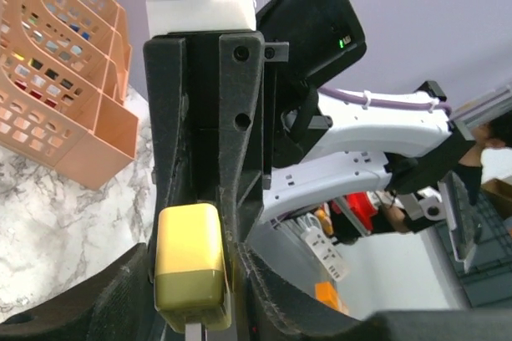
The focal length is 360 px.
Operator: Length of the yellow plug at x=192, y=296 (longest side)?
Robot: close to 4.6 centimetres
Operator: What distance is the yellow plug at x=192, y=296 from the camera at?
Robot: Around 13.1 centimetres.
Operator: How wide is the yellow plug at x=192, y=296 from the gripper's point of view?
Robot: Approximately 2.7 centimetres.
